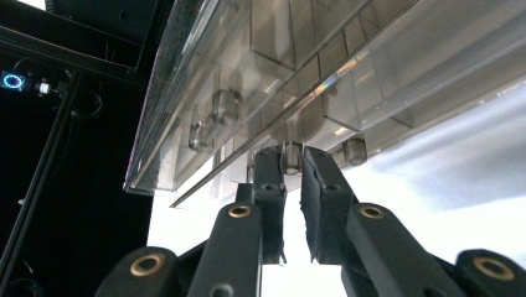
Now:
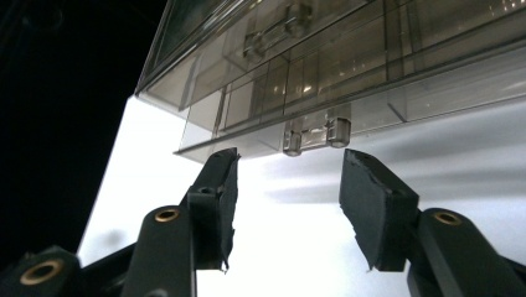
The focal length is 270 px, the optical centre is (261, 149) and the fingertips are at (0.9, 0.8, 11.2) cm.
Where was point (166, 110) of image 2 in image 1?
[160, 195]
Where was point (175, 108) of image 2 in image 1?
[168, 191]
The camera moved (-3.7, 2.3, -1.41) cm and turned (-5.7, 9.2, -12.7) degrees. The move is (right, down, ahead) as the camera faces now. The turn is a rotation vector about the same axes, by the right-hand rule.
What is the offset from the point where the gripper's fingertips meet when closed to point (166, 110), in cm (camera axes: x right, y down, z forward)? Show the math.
Match in image 1: (160, 195)
Lens distortion: small
With the camera's turn undone = (160, 195) rotated by (5.7, -9.2, 12.7) degrees = (103, 141)
Shift in x = 103 − 166 = -63 px
Pixels from centre = 103 − 261 = -158 px
Depth = (focal length × move right − pixels from centre × move ahead) ÷ shift = (270 × (-3.7) − (-158) × (-1.41)) ÷ (-63) = (-999 − 222.78) ÷ (-63) = -1221.78 ÷ (-63) = 19.4 cm
Right of the camera = (x − centre x) × depth ÷ focal length = (166 − 261) × 19.4 ÷ 270 = -6.8 cm
Down from the camera = (y − centre y) × depth ÷ focal length = (110 − 149) × 19.4 ÷ 270 = -2.8 cm
From the fingertips = (right, down, depth) − fingertips = (-6.8, -2.8, 19.4) − (0.9, 0.8, 11.2) = (-7.7, -3.6, 8.2) cm
Between the fingers? no
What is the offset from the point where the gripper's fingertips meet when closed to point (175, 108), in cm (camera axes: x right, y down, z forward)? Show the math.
Match in image 1: (168, 191)
Lens distortion: small
With the camera's turn undone = (168, 191) rotated by (5.7, -9.2, 12.7) degrees = (113, 138)
Shift in x = 113 − 175 = -62 px
Pixels from centre = 113 − 261 = -148 px
Depth = (focal length × move right − pixels from centre × move ahead) ÷ shift = (270 × (-3.7) − (-148) × (-1.41)) ÷ (-62) = (-999 − 208.68) ÷ (-62) = -1207.68 ÷ (-62) = 19.5 cm
Right of the camera = (x − centre x) × depth ÷ focal length = (175 − 261) × 19.5 ÷ 270 = -6.2 cm
Down from the camera = (y − centre y) × depth ÷ focal length = (108 − 149) × 19.5 ÷ 270 = -3.0 cm
From the fingertips = (right, down, depth) − fingertips = (-6.2, -3.0, 19.5) − (0.9, 0.8, 11.2) = (-7.1, -3.8, 8.3) cm
Between the fingers? no
